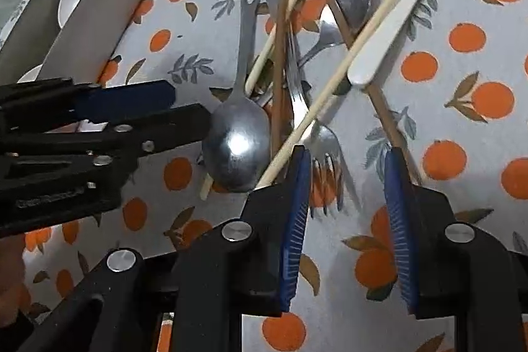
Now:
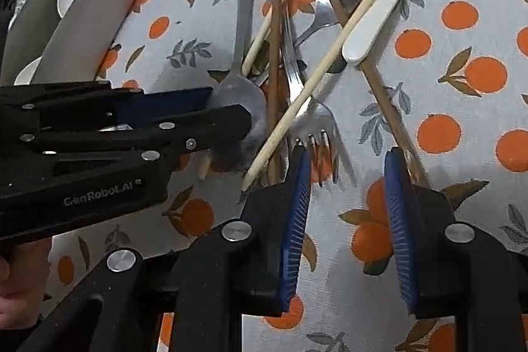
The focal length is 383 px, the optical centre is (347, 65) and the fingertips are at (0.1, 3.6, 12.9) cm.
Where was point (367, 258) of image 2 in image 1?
[370, 284]
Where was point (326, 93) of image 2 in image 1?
[330, 115]
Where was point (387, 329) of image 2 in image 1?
out of view
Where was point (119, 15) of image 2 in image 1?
[119, 25]
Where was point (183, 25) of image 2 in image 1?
[185, 39]
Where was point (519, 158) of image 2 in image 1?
[524, 185]
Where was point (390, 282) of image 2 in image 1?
[393, 305]
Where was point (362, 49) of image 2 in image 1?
[369, 71]
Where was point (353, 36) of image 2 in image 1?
[360, 58]
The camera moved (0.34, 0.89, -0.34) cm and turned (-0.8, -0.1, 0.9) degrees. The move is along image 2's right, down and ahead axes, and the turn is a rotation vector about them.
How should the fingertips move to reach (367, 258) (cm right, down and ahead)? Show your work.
Same point in image 1: (370, 284)
Lens distortion: too large to triangulate
Depth by eye ≈ 15.4 cm
Right of the camera ≈ 0.9 cm
Down from the camera ≈ 8.5 cm
Offset = (right, down, depth) - fingertips = (0.9, 8.5, 15.4) - (0.1, 3.6, 12.9) = (0.8, 4.9, 2.5) cm
Would the fingertips close on that exact spot? no
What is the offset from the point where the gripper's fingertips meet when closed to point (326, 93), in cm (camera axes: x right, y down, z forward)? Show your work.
Same point in image 1: (330, 115)
Lens distortion: small
With the camera's turn undone = (330, 115) rotated by (0.8, 0.1, -0.9) degrees = (331, 110)
Disparity in y = 110 - 93 = 17 px
Pixels from centre = 110 - 65 = 45 px
Depth = (focal length × move down - pixels from centre × move ahead) / disparity = (383 × 0.89 - 45 × (-0.34)) / 17 = (340.87 - (-15.3)) / 17 = 356.17 / 17 = 21.0 cm
Right of the camera = (x - centre x) × depth / focal length = (326 - 347) × 21.0 / 383 = -1.2 cm
Down from the camera = (y - centre y) × depth / focal length = (93 - 65) × 21.0 / 383 = 1.5 cm
Offset = (right, down, depth) - fingertips = (-1.2, 1.5, 21.0) - (0.1, 3.6, 12.9) = (-1.3, -2.1, 8.1) cm
Would the fingertips close on that exact spot? no
